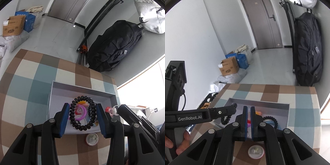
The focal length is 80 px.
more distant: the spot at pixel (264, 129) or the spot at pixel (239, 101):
the spot at pixel (239, 101)
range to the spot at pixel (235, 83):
44.0 inches
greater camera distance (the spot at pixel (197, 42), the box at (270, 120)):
the spot at pixel (197, 42)
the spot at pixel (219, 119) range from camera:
7.4 inches
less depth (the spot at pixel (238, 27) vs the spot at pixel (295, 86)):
the spot at pixel (295, 86)
